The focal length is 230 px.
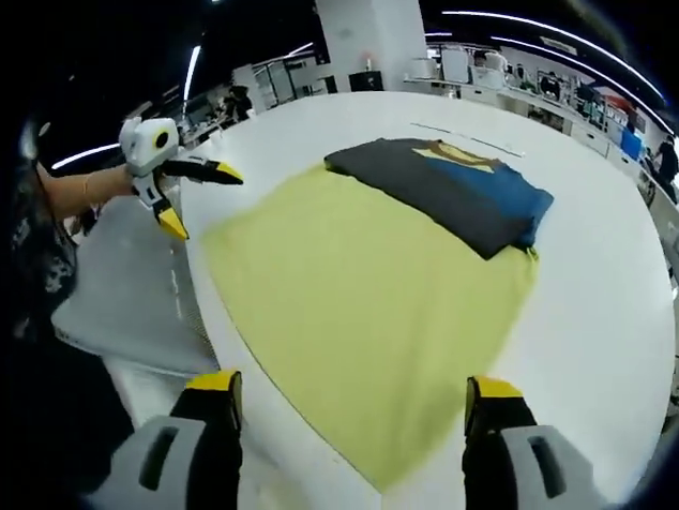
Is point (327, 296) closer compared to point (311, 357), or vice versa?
point (311, 357)

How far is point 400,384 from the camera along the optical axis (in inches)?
5.11

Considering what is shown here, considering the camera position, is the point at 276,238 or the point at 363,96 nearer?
the point at 276,238

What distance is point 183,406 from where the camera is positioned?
0.059 metres

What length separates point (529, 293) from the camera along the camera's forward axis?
0.146 m

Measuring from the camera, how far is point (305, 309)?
189 mm

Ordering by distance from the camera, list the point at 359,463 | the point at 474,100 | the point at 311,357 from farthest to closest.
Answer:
the point at 474,100
the point at 311,357
the point at 359,463

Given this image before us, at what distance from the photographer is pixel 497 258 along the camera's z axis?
17.7 centimetres

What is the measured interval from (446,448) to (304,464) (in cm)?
9.4

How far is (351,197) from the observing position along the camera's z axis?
28.7 cm

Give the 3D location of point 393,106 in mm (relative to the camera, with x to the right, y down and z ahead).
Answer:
(190, -552, 688)

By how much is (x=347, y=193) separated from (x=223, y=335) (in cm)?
22.9

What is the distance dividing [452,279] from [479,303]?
1.27 inches

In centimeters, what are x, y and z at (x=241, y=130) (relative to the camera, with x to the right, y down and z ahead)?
(-57.2, -73.4, 108.5)

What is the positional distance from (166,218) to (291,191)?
0.625 feet

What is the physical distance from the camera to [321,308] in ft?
0.612

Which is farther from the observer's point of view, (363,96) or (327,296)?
(363,96)

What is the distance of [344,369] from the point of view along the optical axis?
0.479ft

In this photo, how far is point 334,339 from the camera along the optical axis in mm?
164

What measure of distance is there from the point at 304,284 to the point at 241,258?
4.05 inches

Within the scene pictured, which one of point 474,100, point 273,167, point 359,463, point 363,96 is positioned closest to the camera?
point 359,463

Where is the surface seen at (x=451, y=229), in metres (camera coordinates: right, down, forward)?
(0.116, -0.028, 0.214)

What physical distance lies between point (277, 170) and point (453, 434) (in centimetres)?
47.5
